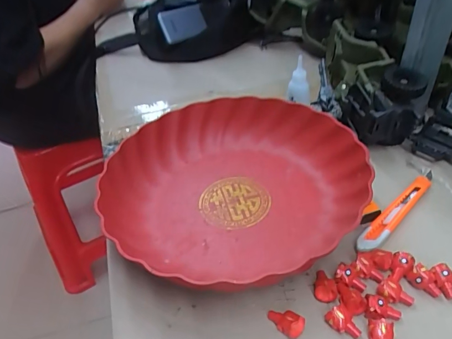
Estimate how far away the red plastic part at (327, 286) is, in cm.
30.2
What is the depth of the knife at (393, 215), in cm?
35.7
